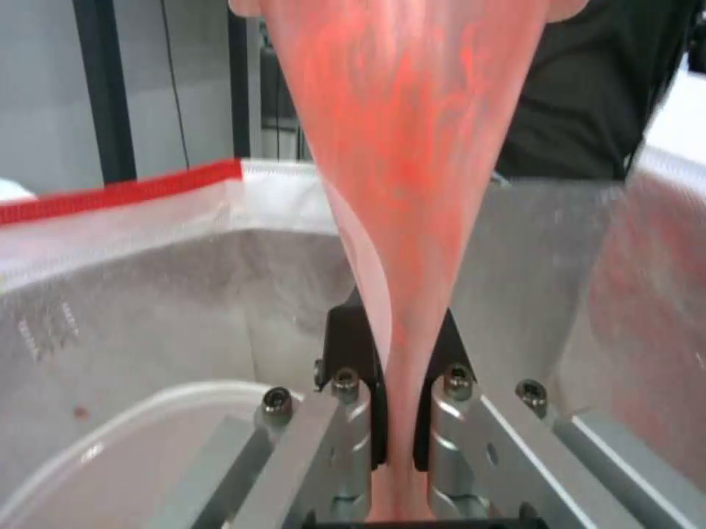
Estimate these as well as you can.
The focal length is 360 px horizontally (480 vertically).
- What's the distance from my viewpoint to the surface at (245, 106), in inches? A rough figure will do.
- 45 in
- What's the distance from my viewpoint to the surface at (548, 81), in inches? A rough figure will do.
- 24 in
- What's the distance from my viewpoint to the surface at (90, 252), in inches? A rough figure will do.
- 7 in
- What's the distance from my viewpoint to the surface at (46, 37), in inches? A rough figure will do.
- 23 in
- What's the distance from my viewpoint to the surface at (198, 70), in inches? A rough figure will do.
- 37 in
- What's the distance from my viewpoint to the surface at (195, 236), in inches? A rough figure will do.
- 8 in
